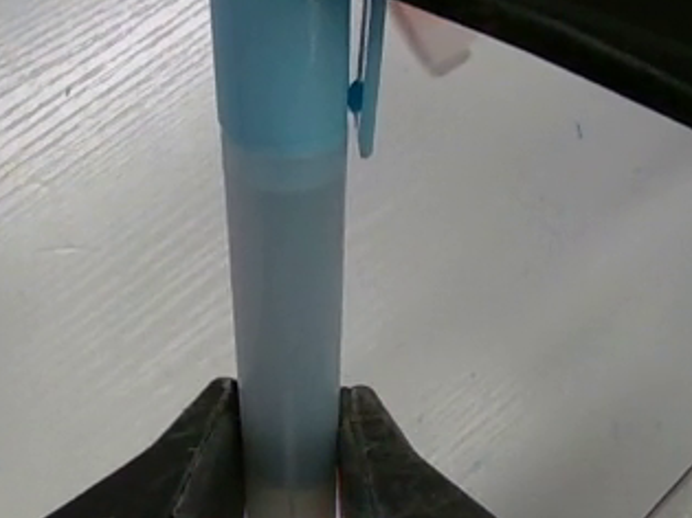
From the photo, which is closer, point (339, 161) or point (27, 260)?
point (339, 161)

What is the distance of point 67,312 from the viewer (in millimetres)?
291

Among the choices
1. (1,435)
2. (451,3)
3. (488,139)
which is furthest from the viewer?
(488,139)

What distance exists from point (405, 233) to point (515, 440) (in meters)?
0.092

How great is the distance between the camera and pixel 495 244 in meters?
0.350

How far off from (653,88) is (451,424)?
25.9cm

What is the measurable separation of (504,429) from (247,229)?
0.250 metres

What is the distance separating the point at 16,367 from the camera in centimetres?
28.3

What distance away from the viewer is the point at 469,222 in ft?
1.140

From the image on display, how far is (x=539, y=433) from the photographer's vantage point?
1.120ft

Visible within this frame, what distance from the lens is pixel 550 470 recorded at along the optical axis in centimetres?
34.0

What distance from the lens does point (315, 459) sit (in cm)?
12.5

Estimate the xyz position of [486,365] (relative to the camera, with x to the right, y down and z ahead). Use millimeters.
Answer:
(55, 42, 339)

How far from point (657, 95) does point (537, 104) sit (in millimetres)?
293

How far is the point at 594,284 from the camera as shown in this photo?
1.186 ft

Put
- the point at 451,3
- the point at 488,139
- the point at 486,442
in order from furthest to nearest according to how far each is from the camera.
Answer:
the point at 488,139
the point at 486,442
the point at 451,3

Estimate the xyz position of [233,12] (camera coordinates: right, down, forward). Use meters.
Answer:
(-0.012, -0.027, 0.094)

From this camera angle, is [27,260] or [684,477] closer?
[27,260]

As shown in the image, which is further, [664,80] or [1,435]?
[1,435]

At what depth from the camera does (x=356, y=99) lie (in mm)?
107

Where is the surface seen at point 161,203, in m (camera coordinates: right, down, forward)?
(-0.066, -0.020, 0.308)

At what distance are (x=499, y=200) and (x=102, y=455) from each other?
184mm

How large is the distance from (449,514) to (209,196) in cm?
24.1
